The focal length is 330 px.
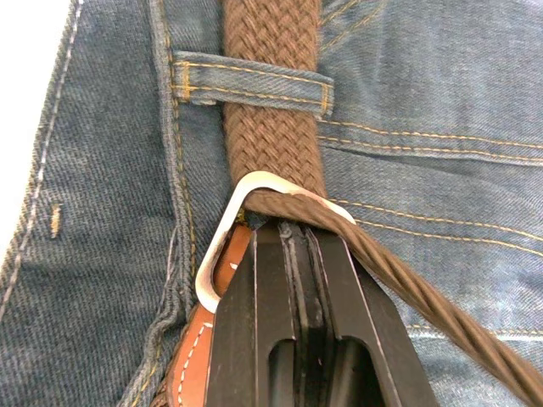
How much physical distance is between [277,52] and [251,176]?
4.1 centimetres

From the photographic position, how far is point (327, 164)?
11.1 cm

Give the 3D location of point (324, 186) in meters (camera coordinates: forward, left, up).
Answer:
(0.099, -0.016, 0.004)

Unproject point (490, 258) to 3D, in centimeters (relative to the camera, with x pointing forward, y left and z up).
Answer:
(12.0, -8.0, -2.1)

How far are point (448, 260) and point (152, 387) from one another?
0.101 meters

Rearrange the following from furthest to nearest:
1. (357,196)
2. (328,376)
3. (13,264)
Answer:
(357,196), (13,264), (328,376)

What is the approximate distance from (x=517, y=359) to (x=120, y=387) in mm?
90

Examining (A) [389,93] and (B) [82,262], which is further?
(A) [389,93]

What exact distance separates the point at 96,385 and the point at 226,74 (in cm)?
9.1

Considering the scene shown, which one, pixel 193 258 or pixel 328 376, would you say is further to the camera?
pixel 193 258

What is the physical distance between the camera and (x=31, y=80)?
0.295 feet

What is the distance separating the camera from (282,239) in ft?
0.242

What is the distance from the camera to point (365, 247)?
0.239 ft

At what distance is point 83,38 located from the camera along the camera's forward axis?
3.70 inches

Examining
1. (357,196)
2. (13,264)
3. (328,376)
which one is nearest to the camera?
(328,376)

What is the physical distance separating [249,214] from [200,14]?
63 mm

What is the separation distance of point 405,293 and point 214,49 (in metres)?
0.086

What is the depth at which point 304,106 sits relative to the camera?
10.2cm

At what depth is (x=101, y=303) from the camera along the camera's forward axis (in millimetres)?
88

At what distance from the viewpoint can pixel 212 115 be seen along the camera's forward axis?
0.332 ft

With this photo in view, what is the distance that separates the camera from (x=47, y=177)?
0.088m

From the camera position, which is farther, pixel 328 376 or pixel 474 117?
pixel 474 117

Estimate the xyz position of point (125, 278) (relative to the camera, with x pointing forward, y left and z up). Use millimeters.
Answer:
(91, 40, -21)
